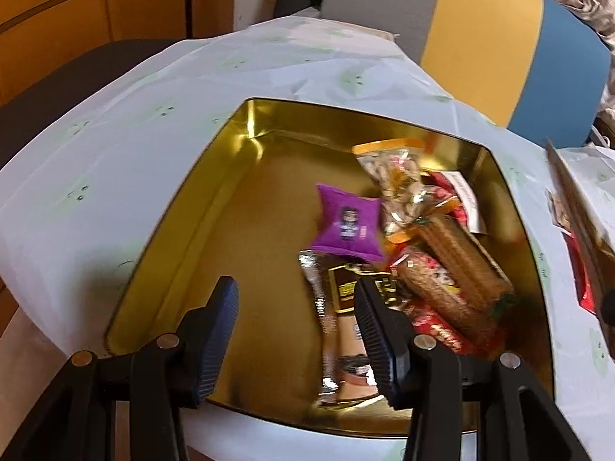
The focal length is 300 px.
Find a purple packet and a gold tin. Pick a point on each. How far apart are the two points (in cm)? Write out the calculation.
Purple packet: pixel (349, 217), depth ≈ 22.7 cm
Gold tin: pixel (243, 213), depth ≈ 26.7 cm
Difference across the image ≈ 8.8 cm
Depth difference = 26.7 − 22.7 = 4.0 cm
Straight-line distance = √(difference across the image² + depth difference²) = √(8.8² + 4.0²) = 9.7 cm
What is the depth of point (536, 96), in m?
0.756
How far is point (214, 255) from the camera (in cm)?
23.5
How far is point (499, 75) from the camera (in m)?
0.786
